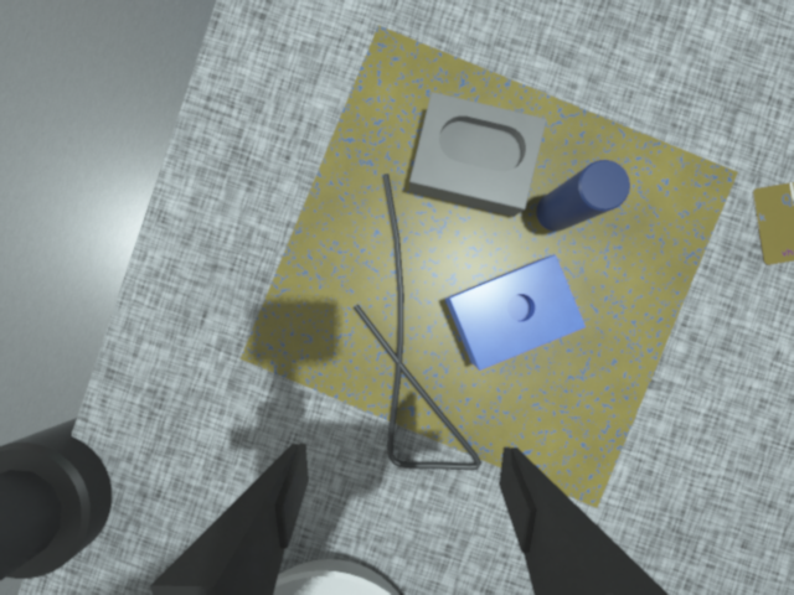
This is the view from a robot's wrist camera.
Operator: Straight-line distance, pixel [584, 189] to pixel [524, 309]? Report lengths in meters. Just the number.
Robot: 0.080
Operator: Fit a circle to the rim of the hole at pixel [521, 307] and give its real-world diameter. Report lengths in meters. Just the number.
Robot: 0.018
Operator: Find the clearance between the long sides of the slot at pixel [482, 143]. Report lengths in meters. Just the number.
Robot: 0.030
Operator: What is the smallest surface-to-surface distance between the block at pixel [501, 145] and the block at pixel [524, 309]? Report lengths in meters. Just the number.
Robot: 0.034
